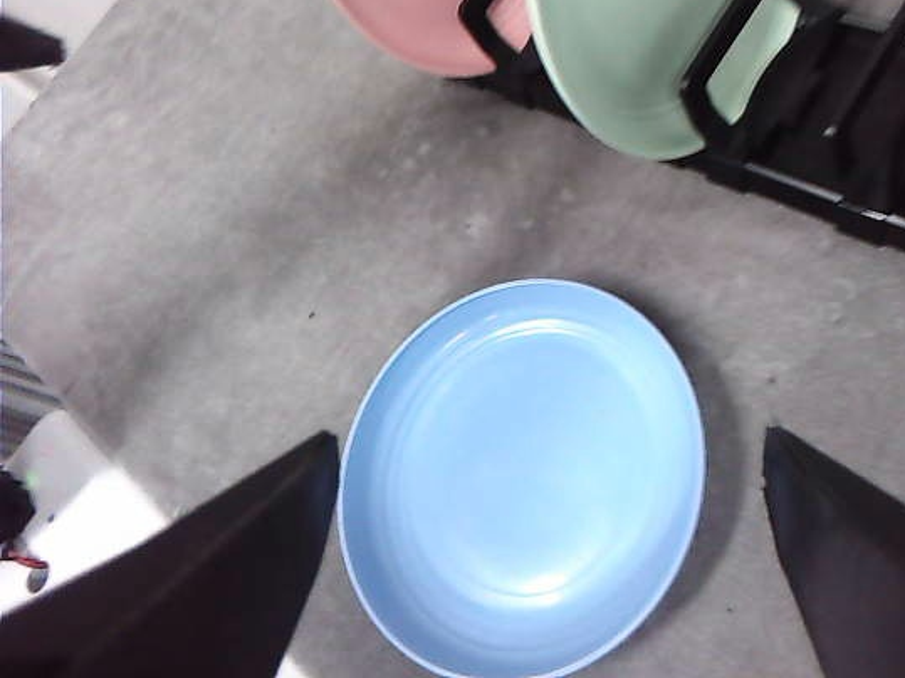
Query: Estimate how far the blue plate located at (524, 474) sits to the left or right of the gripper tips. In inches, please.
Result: Left: 0.5 in
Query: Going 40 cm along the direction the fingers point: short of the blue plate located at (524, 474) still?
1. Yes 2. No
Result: 2
